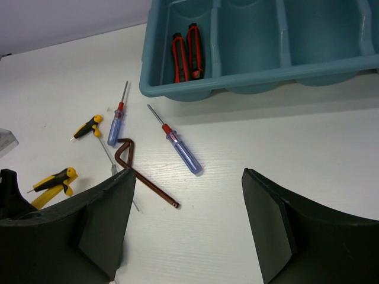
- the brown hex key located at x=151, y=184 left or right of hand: left
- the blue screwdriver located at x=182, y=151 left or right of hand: left
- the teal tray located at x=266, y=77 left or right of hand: right
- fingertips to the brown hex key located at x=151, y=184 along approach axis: 14.2cm
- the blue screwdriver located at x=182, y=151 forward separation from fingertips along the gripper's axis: 18.9cm
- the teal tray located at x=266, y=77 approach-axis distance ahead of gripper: 22.1cm
